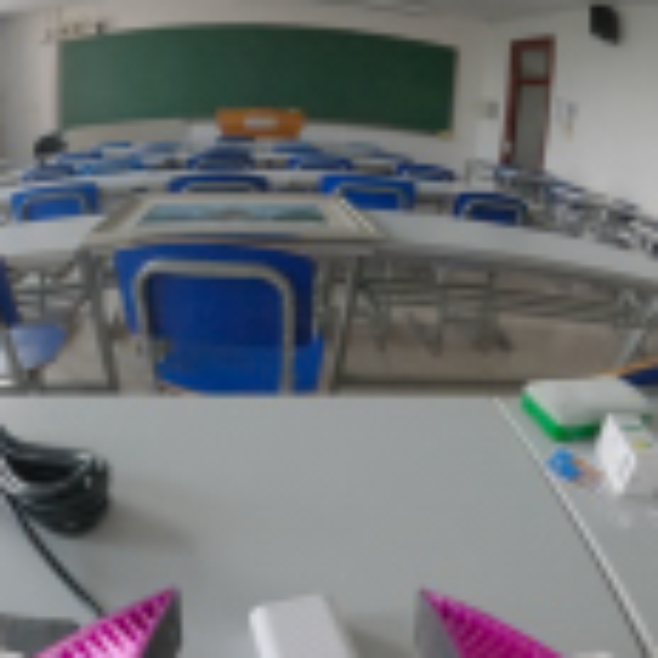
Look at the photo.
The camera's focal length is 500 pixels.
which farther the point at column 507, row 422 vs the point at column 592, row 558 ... the point at column 507, row 422
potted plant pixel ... not in this picture
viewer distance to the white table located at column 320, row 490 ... 0.36 m
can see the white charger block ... yes
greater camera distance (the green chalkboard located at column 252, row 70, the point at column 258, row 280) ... the green chalkboard located at column 252, row 70
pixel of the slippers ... no slippers visible
